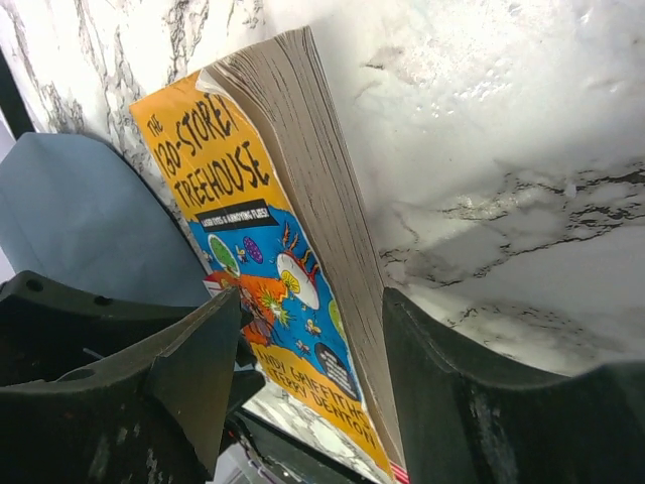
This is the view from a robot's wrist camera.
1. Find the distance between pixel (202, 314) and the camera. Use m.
About 0.115 m from the camera.
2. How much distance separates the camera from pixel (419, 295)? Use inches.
6.1 in.
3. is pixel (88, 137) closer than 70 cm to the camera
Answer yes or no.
Yes
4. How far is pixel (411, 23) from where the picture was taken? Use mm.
The camera is 101 mm from pixel (411, 23).
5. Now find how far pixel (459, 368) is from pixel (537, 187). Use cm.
approx 5.5 cm
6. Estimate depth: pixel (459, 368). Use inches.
It's 2.9 in away.
